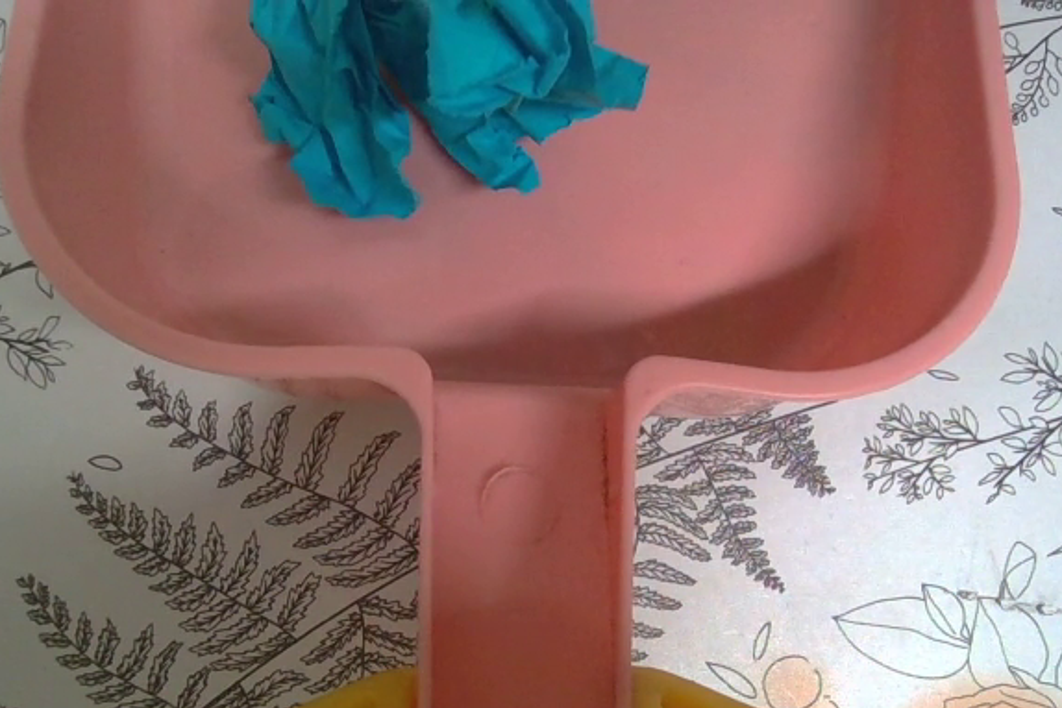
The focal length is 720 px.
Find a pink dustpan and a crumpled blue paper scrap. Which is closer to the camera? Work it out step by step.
Pink dustpan: at (517, 241), depth: about 12.4 cm
Crumpled blue paper scrap: at (433, 93), depth: about 10.2 cm
Depths: 10.2 < 12.4
Closer: crumpled blue paper scrap
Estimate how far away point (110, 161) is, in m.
0.109
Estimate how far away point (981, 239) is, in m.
0.099
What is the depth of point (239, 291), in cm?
11.9
